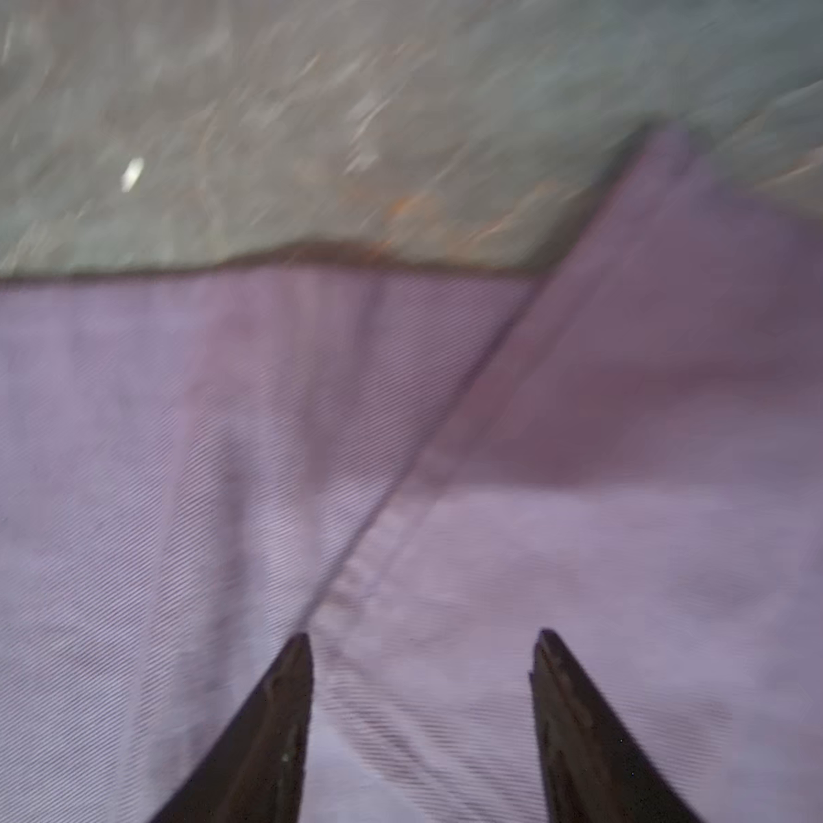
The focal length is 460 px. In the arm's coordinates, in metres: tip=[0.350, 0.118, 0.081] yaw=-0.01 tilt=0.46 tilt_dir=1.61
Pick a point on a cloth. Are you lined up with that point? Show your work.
Cloth: pixel (734, 455)
Where the gripper would land: (417, 552)
Offset right in the picture: about 0.113 m
Offset up in the picture: about 0.031 m
Picture right, in the arm's axes = (cos(yaw), sin(yaw)) = (cos(-0.01), sin(-0.01)) = (1.000, -0.010)
Picture up, in the arm's axes = (-sin(yaw), cos(yaw)) = (0.010, 1.000)
Move = offset right * picture right + offset up * picture up = 0.113 * (1.000, -0.010) + 0.031 * (0.010, 1.000) = (0.113, 0.030) m
Goal = tip + move = (0.350, 0.118) + (0.113, 0.030) = (0.463, 0.148) m
Length of the move = sqrt(0.113^2 + 0.030^2) = 0.117 m
Lined up (within 0.02 m)? 0.117 >= 0.02, so no
